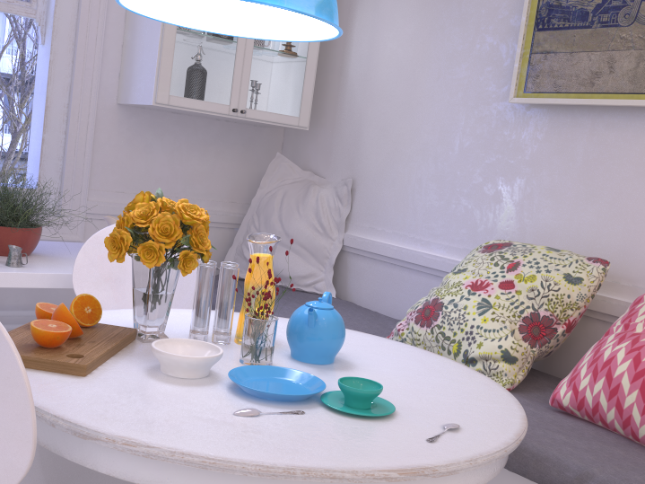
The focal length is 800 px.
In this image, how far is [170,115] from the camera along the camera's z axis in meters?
3.82

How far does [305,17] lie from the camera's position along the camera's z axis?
2179 millimetres

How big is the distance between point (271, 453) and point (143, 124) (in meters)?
2.77

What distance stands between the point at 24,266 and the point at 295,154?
5.96 ft

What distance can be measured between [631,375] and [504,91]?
1365 millimetres

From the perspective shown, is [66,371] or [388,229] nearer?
[66,371]

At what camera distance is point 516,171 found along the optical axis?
300cm

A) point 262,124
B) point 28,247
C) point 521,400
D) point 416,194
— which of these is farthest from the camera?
point 262,124

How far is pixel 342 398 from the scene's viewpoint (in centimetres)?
156

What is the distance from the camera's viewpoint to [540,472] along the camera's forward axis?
1919mm

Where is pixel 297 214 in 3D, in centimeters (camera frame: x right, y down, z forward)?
(-12, -13, 382)

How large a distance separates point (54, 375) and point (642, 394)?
4.66 feet

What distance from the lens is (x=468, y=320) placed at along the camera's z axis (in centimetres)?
251

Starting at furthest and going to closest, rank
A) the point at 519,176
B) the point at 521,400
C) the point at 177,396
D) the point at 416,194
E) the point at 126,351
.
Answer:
the point at 416,194 > the point at 519,176 > the point at 521,400 > the point at 126,351 > the point at 177,396

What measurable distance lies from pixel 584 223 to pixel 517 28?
31.7 inches

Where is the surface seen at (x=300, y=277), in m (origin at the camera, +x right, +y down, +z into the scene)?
(-0.10, 0.16, 3.73)

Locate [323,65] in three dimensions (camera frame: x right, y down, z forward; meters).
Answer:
(0.00, -0.88, 3.98)

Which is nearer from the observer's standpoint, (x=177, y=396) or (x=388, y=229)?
(x=177, y=396)

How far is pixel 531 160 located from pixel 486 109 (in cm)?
31

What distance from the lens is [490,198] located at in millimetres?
3089

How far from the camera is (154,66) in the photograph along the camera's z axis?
3343 mm

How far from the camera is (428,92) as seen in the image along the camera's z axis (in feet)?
11.1

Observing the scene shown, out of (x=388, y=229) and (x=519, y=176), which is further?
(x=388, y=229)
